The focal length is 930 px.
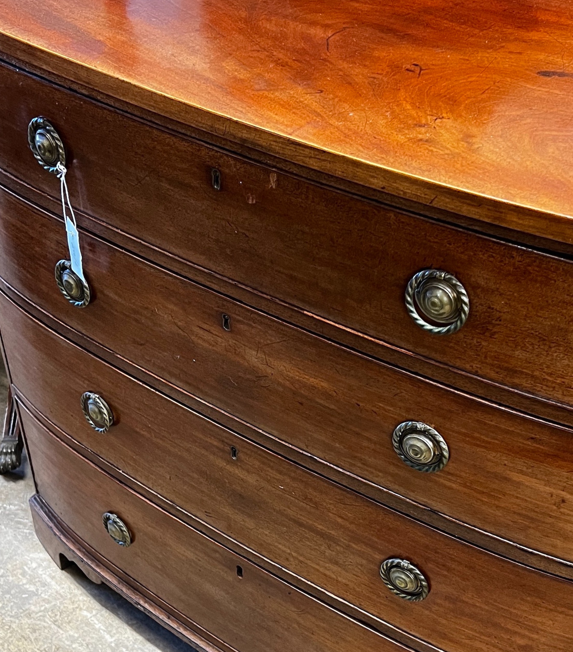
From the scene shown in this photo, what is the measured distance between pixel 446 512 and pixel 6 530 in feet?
3.70

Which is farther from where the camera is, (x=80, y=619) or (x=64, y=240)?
(x=80, y=619)

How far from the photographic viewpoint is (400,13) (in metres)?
1.11

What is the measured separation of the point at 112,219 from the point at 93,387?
0.32m

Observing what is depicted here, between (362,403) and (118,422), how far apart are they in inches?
19.2

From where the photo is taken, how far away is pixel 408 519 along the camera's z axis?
106 centimetres

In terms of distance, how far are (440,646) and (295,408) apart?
1.17ft

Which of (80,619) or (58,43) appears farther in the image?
(80,619)

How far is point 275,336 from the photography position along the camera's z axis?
106cm

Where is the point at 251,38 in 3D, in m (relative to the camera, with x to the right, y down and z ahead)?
(-0.04, -0.31, 1.05)

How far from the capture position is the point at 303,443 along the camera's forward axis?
3.65 feet

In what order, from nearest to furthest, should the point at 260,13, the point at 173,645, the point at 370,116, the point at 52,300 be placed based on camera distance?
1. the point at 370,116
2. the point at 260,13
3. the point at 52,300
4. the point at 173,645

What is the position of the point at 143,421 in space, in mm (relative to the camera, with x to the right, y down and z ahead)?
(-200, 134, 1324)

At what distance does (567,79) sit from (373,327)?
325 millimetres

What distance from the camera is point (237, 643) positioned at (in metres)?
1.45

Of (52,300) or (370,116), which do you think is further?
(52,300)

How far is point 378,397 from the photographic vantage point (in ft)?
3.27

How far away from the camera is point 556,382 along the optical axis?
856 millimetres

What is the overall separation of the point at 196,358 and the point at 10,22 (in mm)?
432

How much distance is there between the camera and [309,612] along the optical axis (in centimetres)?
128

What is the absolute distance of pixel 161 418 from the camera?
1.29 m

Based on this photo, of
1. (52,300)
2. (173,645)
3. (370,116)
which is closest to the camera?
(370,116)

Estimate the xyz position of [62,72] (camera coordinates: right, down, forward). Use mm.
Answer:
(-237, -268, 1030)
